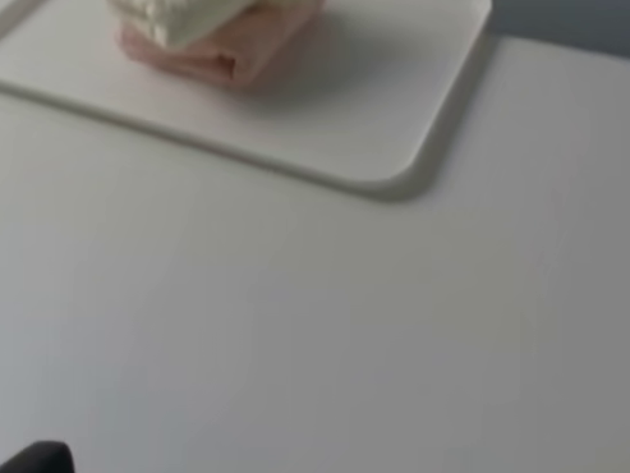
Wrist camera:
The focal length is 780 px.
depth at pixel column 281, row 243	48.0 centimetres
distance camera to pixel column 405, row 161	52.9 centimetres
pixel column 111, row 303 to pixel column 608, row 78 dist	39.0 centimetres
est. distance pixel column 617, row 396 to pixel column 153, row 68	39.4 centimetres
